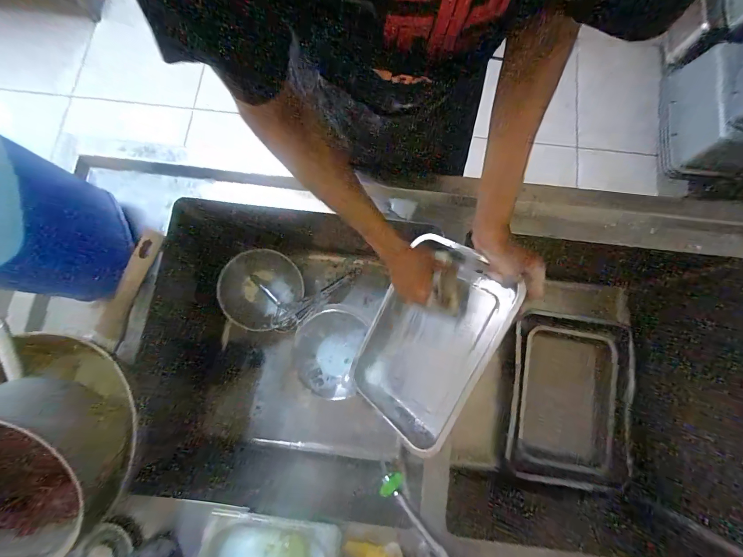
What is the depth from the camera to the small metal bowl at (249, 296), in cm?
84.2
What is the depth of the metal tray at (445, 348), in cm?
54.9
